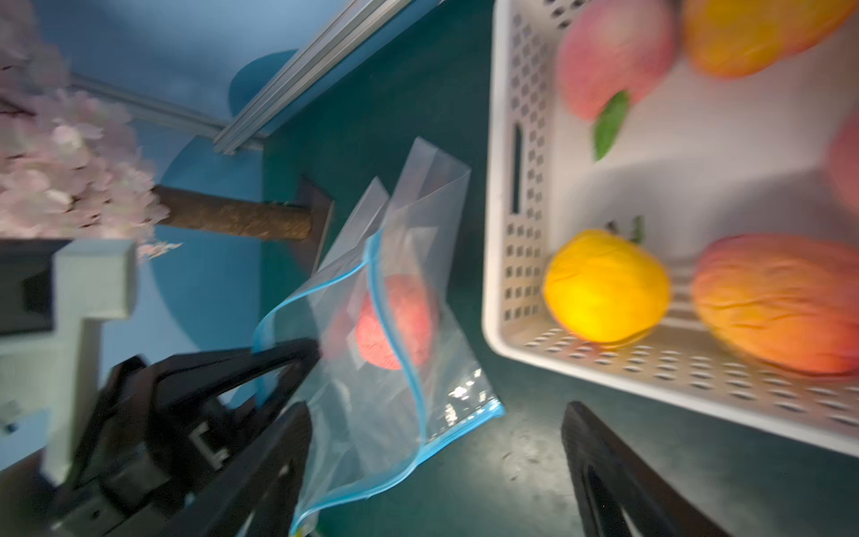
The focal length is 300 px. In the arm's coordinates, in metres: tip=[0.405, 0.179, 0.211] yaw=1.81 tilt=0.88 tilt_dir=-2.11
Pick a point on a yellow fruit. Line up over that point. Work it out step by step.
Yellow fruit: at (606, 287)
Where the gripper would land: (558, 359)
Offset right in the picture ≈ 0.026 m
Offset up in the picture ≈ 0.041 m
Picture right, in the arm's axes = (cos(yaw), sin(yaw)) = (cos(1.81), sin(1.81)) = (-0.237, 0.972)
Picture up, in the arm's axes = (-sin(yaw), cos(yaw)) = (-0.972, -0.237)
Move = offset right × picture right + offset up × picture up = 0.026 × (-0.237, 0.972) + 0.041 × (-0.972, -0.237) = (-0.046, 0.016) m
Goal = tip + move = (0.405, 0.179) + (-0.046, 0.016) = (0.359, 0.195) m
Length of the move = √((-0.046)² + 0.016²) = 0.049 m
Lined up to begin with (within 0.02 m)? 0.049 ≥ 0.02, so no
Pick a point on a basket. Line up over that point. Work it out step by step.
Basket: at (711, 164)
Where the gripper would land: (558, 359)
Offset right in the picture ≈ 0.080 m
Offset up in the picture ≈ 0.116 m
Picture right, in the arm's axes = (cos(yaw), sin(yaw)) = (cos(1.81), sin(1.81)) = (-0.237, 0.972)
Picture up, in the arm's axes = (-sin(yaw), cos(yaw)) = (-0.972, -0.237)
Move = offset right × picture right + offset up × picture up = 0.080 × (-0.237, 0.972) + 0.116 × (-0.972, -0.237) = (-0.132, 0.050) m
Goal = tip + move = (0.405, 0.179) + (-0.132, 0.050) = (0.273, 0.229) m
Length of the move = √((-0.132)² + 0.050²) = 0.141 m
Lined up to begin with (within 0.02 m)? 0.141 ≥ 0.02, so no
